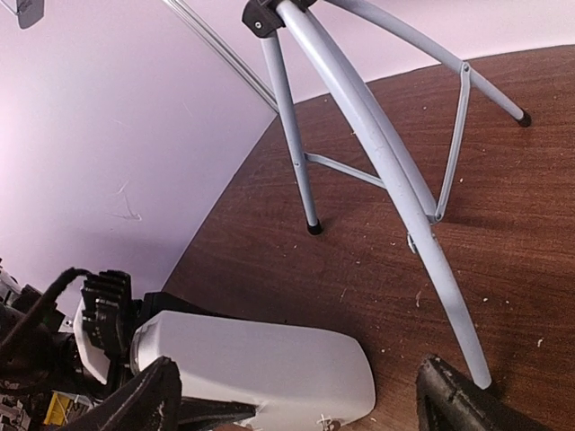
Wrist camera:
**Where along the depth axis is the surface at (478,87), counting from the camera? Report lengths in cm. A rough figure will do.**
24 cm.

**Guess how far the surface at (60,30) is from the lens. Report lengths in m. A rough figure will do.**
0.51 m.

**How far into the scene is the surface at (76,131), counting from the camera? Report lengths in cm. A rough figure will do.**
58 cm.

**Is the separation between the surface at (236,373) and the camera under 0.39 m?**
Yes.

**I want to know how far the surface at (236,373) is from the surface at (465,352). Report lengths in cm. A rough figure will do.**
15 cm.

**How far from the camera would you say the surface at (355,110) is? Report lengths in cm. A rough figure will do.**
15 cm.

